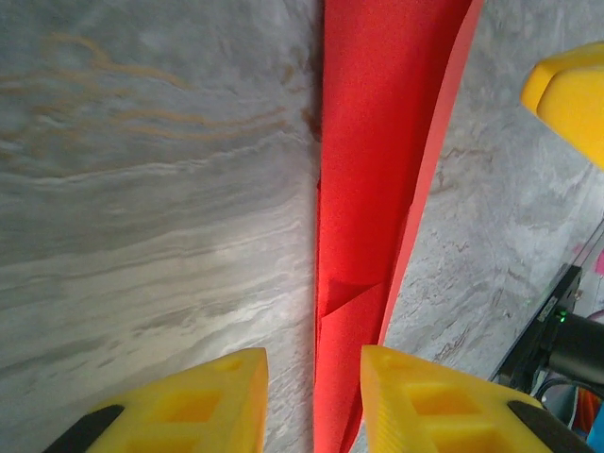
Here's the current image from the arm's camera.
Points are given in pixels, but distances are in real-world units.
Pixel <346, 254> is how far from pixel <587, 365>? roughly 345 millimeters
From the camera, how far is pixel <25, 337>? roughly 70 millimeters
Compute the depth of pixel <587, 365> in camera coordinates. roughly 339 millimeters
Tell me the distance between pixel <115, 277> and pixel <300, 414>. roughly 90 millimeters
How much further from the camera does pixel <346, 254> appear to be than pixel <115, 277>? roughly 49 millimeters
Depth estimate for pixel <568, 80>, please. roughly 113 millimeters
